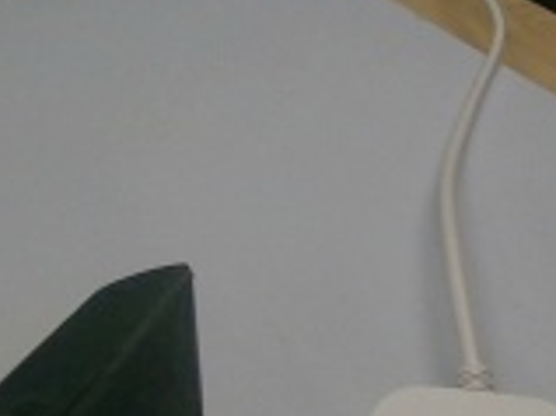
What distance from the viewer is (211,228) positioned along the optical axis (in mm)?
337

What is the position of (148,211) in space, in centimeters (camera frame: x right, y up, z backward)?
(-5.6, -0.2, -34.8)

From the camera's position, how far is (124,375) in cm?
7.7

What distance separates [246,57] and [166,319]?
1.177 feet

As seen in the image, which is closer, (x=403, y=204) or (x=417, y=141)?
(x=403, y=204)

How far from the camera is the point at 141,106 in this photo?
0.41 m

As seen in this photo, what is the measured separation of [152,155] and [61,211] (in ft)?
0.17

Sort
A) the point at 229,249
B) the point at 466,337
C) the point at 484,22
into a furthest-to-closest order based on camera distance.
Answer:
1. the point at 484,22
2. the point at 229,249
3. the point at 466,337

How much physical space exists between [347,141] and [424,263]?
0.285 feet

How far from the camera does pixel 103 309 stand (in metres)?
0.09

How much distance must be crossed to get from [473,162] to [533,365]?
0.12 metres

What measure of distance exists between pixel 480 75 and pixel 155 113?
170 mm

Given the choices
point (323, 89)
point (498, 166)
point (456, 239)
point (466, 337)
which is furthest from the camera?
point (323, 89)

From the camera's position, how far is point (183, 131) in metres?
0.39

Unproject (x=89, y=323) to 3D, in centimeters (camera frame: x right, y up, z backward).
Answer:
(-2.0, -1.3, -8.5)

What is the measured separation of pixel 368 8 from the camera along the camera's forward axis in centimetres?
46.3

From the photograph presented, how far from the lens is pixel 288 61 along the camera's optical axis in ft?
1.41

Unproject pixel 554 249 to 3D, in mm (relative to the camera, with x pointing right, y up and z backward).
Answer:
(118, -18, -312)

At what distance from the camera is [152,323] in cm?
8.5

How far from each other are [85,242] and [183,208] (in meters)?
0.04

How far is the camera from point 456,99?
0.39 m

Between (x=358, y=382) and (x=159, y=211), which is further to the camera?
(x=159, y=211)

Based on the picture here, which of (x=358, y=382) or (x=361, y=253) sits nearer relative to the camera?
(x=358, y=382)
